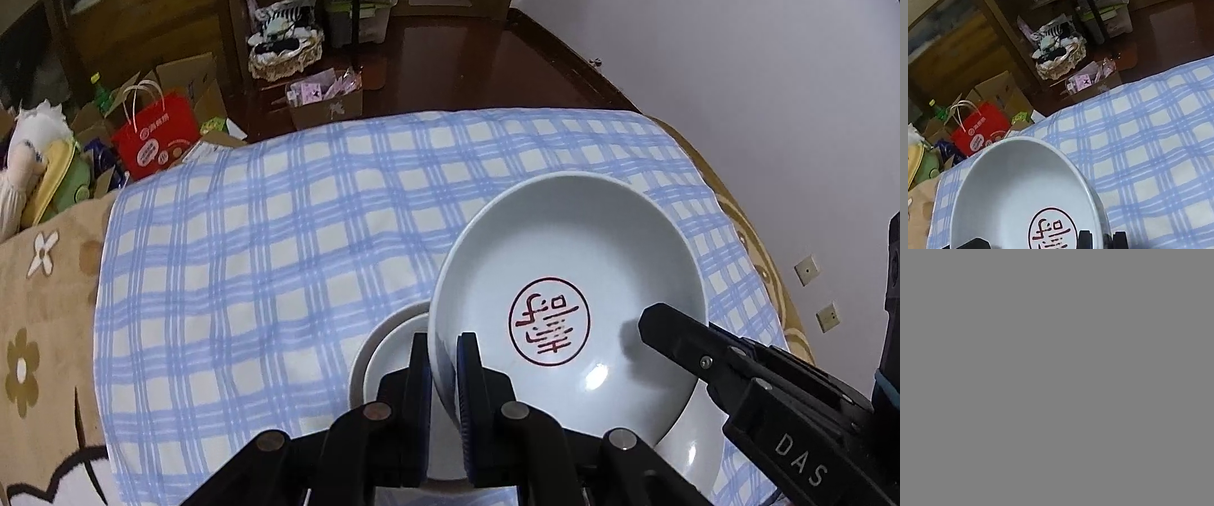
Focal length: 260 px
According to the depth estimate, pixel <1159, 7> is 68 inches from the camera.
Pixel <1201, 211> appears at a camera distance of 10 inches.
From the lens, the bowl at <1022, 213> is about 7 inches away.
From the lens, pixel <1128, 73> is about 50 inches away.
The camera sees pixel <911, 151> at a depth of 35 inches.
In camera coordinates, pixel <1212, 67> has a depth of 15 inches.
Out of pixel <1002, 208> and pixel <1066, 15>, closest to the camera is pixel <1002, 208>.
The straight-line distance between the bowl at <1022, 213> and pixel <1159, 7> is 78 inches.
